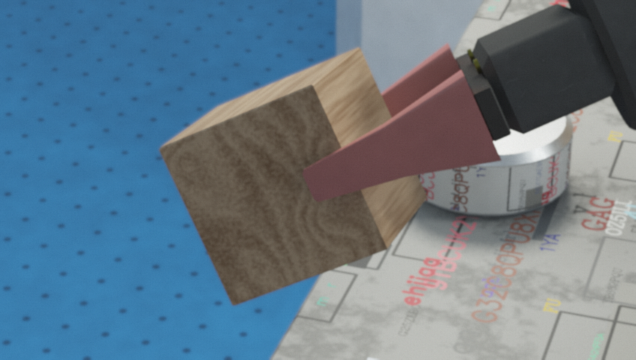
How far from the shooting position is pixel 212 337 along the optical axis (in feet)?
7.621

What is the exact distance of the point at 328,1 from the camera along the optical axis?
3.261 m

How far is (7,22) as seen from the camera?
10.429 feet

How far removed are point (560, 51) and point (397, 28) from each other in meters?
1.614

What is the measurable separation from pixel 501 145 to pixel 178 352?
151.0 cm

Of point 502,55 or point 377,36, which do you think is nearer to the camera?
point 502,55

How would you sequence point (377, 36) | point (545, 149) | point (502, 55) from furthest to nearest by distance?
point (377, 36) > point (545, 149) > point (502, 55)

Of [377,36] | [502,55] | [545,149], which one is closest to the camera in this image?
[502,55]

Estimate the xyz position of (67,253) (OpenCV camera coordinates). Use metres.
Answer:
(-0.359, 0.106, 2.500)

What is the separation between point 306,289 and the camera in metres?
2.422

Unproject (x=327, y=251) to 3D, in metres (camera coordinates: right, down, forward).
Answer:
(0.003, 0.023, 0.550)

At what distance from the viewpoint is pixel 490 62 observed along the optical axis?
0.539m

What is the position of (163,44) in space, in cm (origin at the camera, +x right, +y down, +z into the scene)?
(-27.4, -24.1, 309.9)

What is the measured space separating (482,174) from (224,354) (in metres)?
1.501

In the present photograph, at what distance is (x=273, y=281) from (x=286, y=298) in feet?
6.071

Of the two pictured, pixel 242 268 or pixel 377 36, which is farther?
pixel 377 36

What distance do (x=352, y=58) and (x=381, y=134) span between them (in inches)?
2.16

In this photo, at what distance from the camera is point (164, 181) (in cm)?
267.9

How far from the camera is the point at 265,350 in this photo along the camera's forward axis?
229.7 cm

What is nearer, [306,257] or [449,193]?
[306,257]

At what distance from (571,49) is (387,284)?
0.881 feet

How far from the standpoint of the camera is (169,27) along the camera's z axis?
10.373ft

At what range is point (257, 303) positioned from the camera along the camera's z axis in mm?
2393
